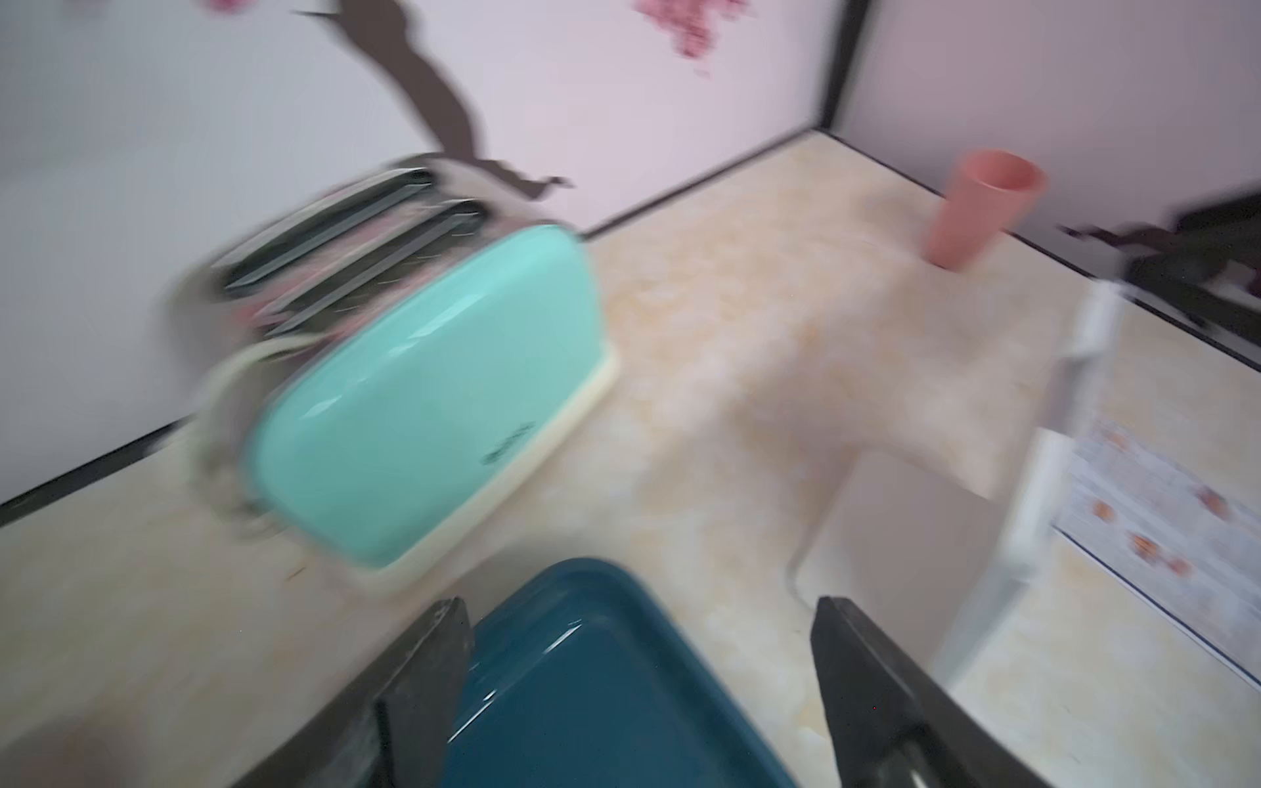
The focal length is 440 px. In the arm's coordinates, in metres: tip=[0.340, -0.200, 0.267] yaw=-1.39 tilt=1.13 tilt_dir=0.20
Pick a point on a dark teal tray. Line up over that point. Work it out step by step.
Dark teal tray: at (593, 704)
Spot straight below the gripper: (648, 705)
Gap right in the image ~ -0.037 m
Gap up in the image ~ 0.001 m
Image right, in the arm's axes = (cos(yaw), sin(yaw)) = (cos(-1.39), sin(-1.39)) = (0.180, -0.984)
Image up, in the arm's axes = (-sin(yaw), cos(yaw)) = (0.984, 0.180)
Move = gap right * image right + gap up * image up = -0.037 * (0.180, -0.984) + 0.001 * (0.984, 0.180) = (-0.006, 0.037) m
New position = tip + move = (0.340, -0.200) + (-0.006, 0.037) = (0.334, -0.163) m
Length of the move = sqrt((-0.006)**2 + 0.037**2) = 0.037 m
Already lined up (within 0.02 m)? 0.037 >= 0.02, so no
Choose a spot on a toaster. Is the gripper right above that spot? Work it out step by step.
Toaster: at (418, 293)
Spot straight below the gripper: (648, 705)
Gap right in the image ~ -0.127 m
Gap up in the image ~ 0.173 m
Image right, in the arm's axes = (cos(yaw), sin(yaw)) = (cos(-1.39), sin(-1.39)) = (0.180, -0.984)
Image up, in the arm's axes = (-sin(yaw), cos(yaw)) = (0.984, 0.180)
Move = gap right * image right + gap up * image up = -0.127 * (0.180, -0.984) + 0.173 * (0.984, 0.180) = (0.147, 0.156) m
New position = tip + move = (0.340, -0.200) + (0.147, 0.156) = (0.487, -0.044) m
Length of the move = sqrt(0.147**2 + 0.156**2) = 0.214 m
Lined up (within 0.02 m)? 0.214 >= 0.02, so no
